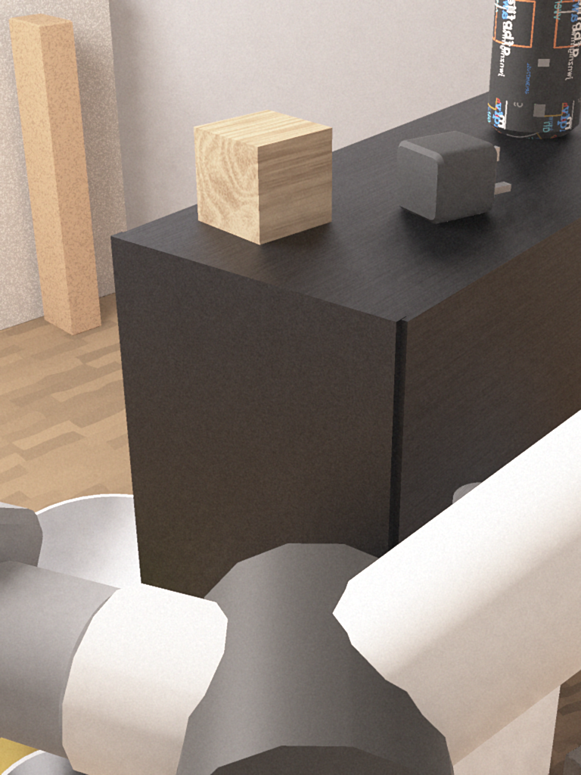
How much distance separates the camera from the charger at pixel x=447, y=176?
Roughly 63.0 cm from the viewpoint.
Does the point at x=156, y=589 sit beyond the 20 cm mark from the camera? Write 1 for yes and 0 for no.
1
How far is the point at x=46, y=500 from the block at pixel x=264, y=175?
Approximately 171.8 cm.
Give me the range from the camera to the block at pixel x=264, y=175.
Close to 60.5 cm.
Please compute the straight-line distance between the point at x=122, y=508 and the charger at pixel x=447, y=176.
Best guess: 47.8 cm.
What is the distance between the camera and the point at x=60, y=559?
It's 97.4 cm away.
camera to the point at x=46, y=500 distance pls
Approximately 222.7 cm.
